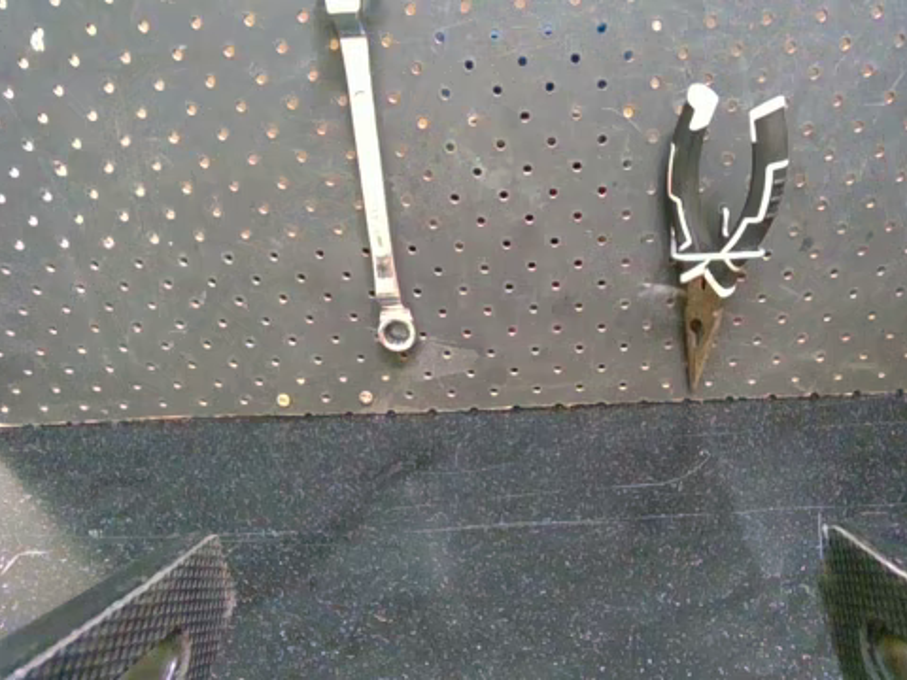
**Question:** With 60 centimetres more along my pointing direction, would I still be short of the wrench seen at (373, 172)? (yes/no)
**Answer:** No

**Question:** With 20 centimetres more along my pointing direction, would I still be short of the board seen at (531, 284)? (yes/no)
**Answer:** Yes

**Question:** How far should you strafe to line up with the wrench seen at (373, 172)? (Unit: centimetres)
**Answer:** left: 8.4

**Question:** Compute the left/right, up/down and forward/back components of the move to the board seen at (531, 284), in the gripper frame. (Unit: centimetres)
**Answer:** left: 0.3, down: 5.1, forward: 25.1

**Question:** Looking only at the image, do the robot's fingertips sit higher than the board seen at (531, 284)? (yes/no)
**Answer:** No

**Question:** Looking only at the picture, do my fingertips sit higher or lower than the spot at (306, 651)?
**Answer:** Higher

